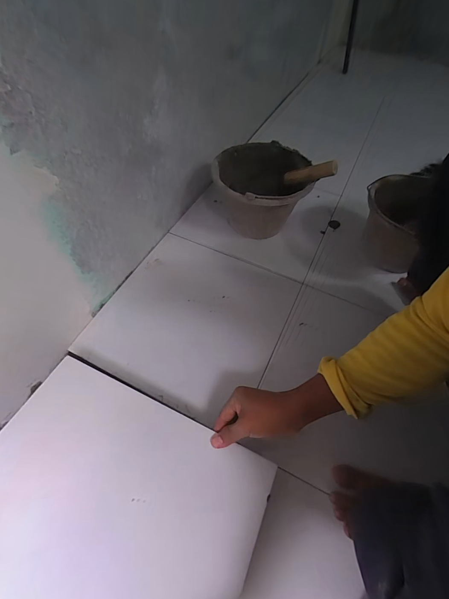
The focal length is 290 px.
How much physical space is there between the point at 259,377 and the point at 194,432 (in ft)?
0.617

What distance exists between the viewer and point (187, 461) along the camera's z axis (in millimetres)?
425

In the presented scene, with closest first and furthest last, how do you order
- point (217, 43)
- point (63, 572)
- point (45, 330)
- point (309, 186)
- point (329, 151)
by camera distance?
point (63, 572) < point (45, 330) < point (309, 186) < point (217, 43) < point (329, 151)

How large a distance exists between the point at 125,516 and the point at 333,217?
84.0 centimetres

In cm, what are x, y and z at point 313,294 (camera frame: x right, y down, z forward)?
(21.6, -1.2, 70.0)

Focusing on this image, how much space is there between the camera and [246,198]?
646 mm

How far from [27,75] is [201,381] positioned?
53.3 centimetres

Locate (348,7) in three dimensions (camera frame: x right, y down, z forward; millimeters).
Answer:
(587, -1378, 1357)

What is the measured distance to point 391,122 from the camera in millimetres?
1439

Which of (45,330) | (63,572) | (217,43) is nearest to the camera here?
(63,572)

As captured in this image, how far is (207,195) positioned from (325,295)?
46.6 centimetres

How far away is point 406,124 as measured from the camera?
4.856 ft

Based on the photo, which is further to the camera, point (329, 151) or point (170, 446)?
point (329, 151)

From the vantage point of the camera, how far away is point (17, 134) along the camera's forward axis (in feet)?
1.236

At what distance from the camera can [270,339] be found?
2.082ft

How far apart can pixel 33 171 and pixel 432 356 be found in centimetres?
59.6

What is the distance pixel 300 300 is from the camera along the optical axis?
690 millimetres

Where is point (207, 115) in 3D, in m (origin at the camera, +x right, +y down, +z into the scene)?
(-0.062, -0.673, 1.052)

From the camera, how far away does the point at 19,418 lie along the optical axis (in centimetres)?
42.7

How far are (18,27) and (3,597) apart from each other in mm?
651

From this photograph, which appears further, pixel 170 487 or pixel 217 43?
pixel 217 43

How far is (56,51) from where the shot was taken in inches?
14.79

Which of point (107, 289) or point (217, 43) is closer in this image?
point (107, 289)
